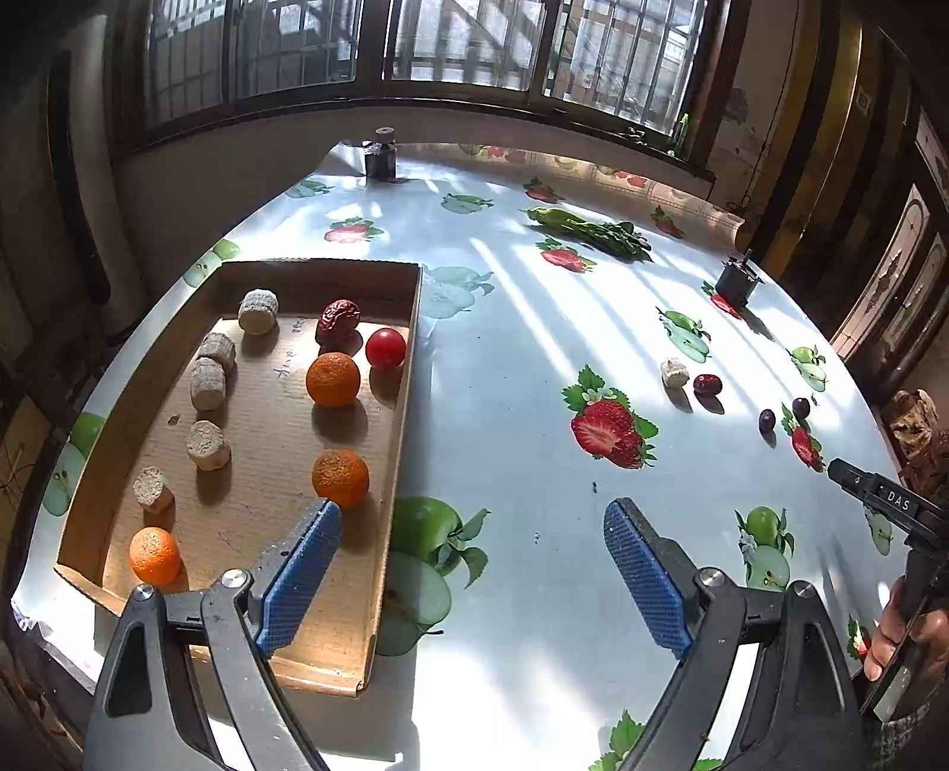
Question: xyz of the wrinkly red date relative to the camera, in centimetres, axes x right, y down, z forward.
Answer: (-10.2, -6.1, 25.5)

